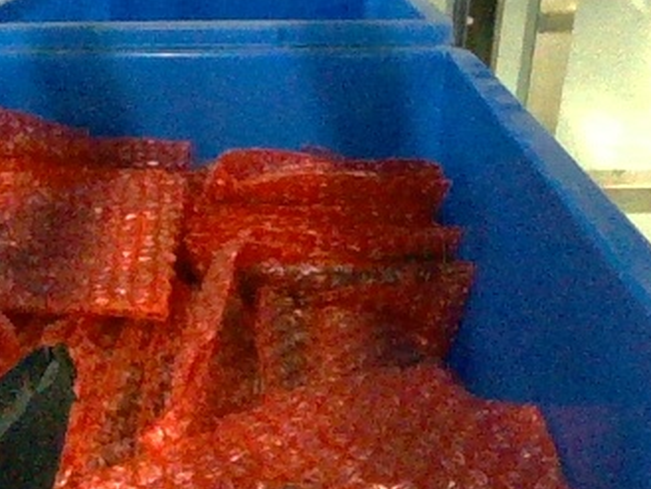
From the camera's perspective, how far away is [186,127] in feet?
1.706

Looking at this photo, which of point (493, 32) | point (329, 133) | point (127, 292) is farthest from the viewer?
point (493, 32)

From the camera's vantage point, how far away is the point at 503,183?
14.49 inches

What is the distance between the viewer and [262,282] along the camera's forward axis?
41.6cm

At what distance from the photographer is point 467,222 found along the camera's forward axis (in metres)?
0.430

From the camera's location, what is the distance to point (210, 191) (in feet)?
1.440

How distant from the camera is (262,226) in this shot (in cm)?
42.3

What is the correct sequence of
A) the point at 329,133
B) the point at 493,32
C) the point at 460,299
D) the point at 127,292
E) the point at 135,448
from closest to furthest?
the point at 135,448
the point at 127,292
the point at 460,299
the point at 329,133
the point at 493,32

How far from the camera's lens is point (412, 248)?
1.422 ft

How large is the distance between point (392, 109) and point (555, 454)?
0.935 feet

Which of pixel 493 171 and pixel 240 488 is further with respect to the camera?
pixel 493 171

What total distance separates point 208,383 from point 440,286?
15.8 cm

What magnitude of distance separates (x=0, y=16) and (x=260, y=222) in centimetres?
32.5

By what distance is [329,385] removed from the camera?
0.301 metres

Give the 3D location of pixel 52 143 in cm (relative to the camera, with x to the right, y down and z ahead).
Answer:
(-16.4, -6.1, 47.1)

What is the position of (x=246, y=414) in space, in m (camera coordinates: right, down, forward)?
(-0.028, 0.061, 0.289)

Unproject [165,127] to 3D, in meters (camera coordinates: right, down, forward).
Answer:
(-0.106, -0.077, 0.519)

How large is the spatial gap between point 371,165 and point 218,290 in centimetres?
12.9

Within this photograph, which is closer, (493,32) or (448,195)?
(448,195)

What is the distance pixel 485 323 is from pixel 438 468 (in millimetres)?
153

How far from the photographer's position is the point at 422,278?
42.9cm

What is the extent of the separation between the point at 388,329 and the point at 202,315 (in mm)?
105

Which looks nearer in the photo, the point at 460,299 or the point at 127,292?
the point at 127,292
